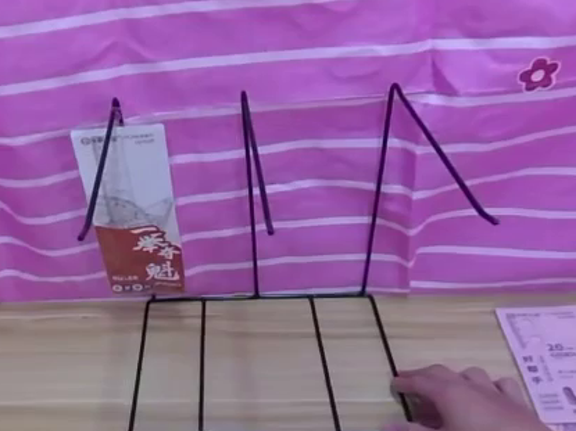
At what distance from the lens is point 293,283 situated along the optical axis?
2.410 ft

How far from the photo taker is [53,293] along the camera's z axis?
2.304ft

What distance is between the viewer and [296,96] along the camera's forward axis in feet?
1.919

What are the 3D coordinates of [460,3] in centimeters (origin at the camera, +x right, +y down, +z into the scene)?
(13.4, -18.8, 56.4)

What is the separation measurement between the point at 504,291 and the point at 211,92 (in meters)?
0.408

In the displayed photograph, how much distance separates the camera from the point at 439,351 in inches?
26.67

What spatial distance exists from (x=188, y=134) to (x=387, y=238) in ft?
0.788

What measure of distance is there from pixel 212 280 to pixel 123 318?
0.110 metres

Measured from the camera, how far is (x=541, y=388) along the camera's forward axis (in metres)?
0.633

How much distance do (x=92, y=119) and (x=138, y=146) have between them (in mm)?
47

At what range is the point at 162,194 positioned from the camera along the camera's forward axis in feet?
1.925

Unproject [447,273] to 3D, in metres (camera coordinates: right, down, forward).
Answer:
(0.170, 0.072, 0.740)

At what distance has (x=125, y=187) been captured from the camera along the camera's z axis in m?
0.580

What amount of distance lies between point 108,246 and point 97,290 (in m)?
0.099

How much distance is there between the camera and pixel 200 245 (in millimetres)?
682

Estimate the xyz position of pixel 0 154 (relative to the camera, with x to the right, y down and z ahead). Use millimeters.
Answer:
(-261, -64, 562)

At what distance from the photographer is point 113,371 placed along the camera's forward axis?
62.8cm
